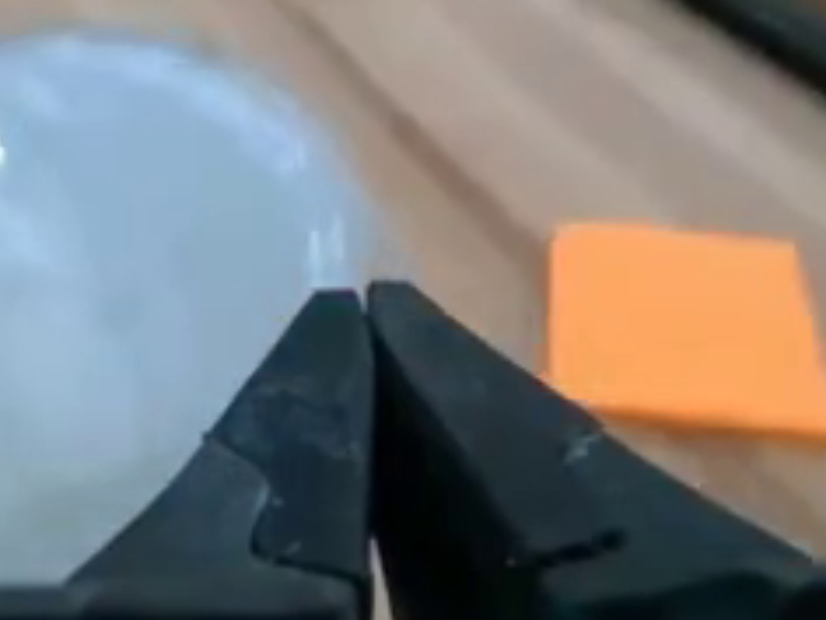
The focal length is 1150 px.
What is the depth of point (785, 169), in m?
0.403
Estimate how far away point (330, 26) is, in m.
0.488
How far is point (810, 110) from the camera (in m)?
0.429
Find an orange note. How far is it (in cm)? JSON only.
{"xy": [684, 331], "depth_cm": 33.4}
